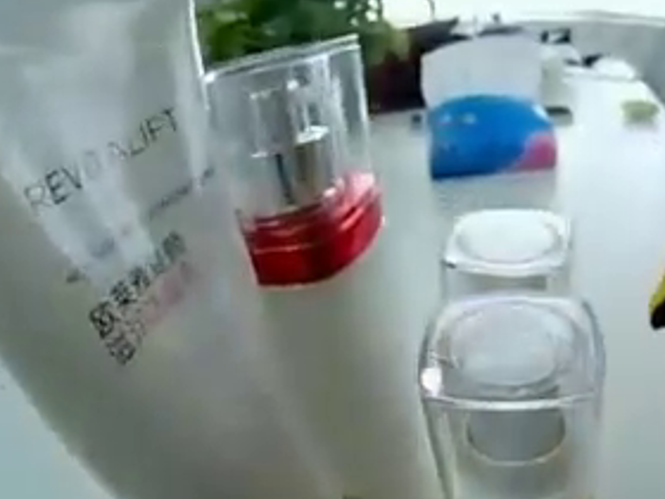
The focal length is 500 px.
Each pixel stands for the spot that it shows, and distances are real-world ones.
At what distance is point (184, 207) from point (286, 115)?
3.8 cm

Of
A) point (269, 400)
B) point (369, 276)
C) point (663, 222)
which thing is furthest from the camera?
point (663, 222)

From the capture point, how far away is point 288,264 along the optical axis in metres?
0.108

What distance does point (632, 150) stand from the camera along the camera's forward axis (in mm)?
501

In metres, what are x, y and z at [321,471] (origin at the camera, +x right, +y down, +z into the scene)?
(-0.004, 0.046, 0.101)

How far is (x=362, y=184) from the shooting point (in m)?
0.119

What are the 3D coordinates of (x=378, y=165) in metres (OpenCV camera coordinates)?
(0.051, -0.099, 0.590)

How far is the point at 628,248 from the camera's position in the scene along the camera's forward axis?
31.0 centimetres

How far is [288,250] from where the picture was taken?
108mm

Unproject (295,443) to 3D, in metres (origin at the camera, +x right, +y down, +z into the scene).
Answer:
(-0.009, 0.037, 0.093)

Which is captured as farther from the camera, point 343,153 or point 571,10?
point 571,10

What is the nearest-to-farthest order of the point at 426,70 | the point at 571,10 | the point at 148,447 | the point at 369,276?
1. the point at 148,447
2. the point at 369,276
3. the point at 426,70
4. the point at 571,10

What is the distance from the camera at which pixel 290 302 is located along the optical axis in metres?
0.106

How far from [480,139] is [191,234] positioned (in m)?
0.445

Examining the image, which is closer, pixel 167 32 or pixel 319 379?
pixel 167 32

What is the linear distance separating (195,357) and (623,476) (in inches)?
6.83

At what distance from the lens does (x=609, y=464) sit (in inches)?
6.54

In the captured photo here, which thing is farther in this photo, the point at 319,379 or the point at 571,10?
the point at 571,10

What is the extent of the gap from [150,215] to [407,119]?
752 millimetres

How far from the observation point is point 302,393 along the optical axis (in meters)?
0.100

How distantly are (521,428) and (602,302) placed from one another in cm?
23.7

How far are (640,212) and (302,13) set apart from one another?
584 millimetres

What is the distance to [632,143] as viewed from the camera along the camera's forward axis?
526 millimetres
